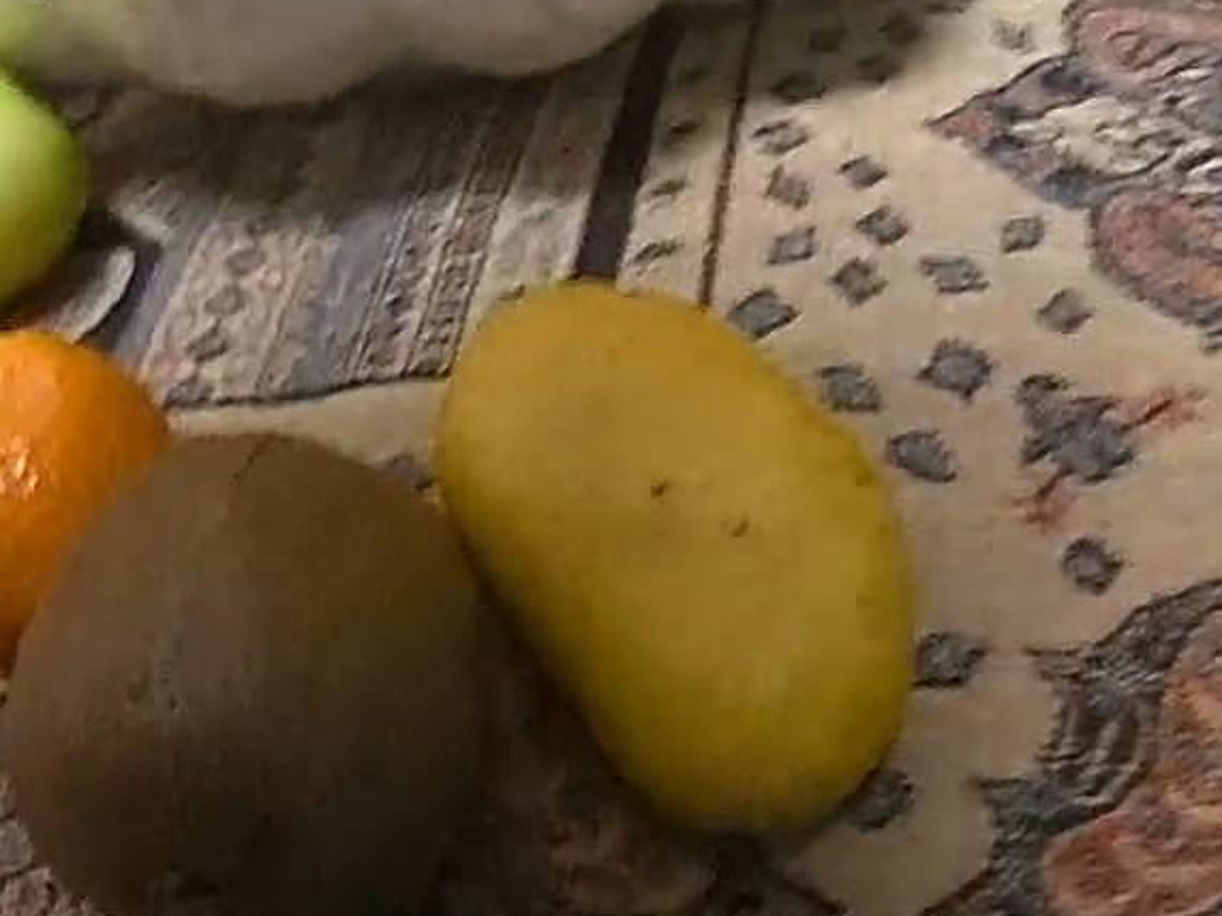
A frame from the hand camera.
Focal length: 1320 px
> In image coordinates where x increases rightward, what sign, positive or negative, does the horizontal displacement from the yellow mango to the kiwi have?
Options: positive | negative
negative
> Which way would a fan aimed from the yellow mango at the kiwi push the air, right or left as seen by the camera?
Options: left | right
left
